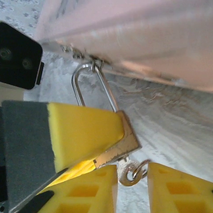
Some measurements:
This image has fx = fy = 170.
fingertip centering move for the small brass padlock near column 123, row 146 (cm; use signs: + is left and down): (0.5, -0.9)
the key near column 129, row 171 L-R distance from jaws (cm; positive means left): 0.2
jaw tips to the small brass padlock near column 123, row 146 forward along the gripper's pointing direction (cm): 1.0
